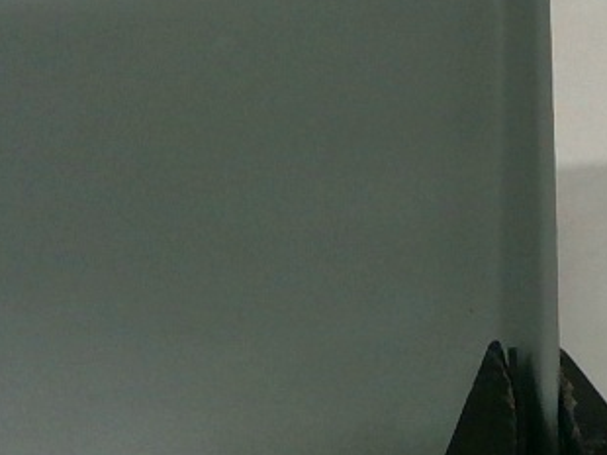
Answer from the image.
- Give the depth of the spot at (x=279, y=161) relative to the camera. In centimetres, please.
- Around 13.2 cm
- The spot at (x=34, y=277) vs the spot at (x=371, y=395): is the first one farther from the camera?
- Yes
- Distance of the spot at (x=110, y=340) from the lens (centimetres)?
- Around 12.5 cm
- What distance is the spot at (x=73, y=301) from the camera at (centimetres)?
- Around 13.0 cm
- What's the camera depth reading for the spot at (x=79, y=330) (centimetres)?
- Around 12.7 cm
- Is the spot at (x=134, y=155) less than 9 cm from the camera?
- No
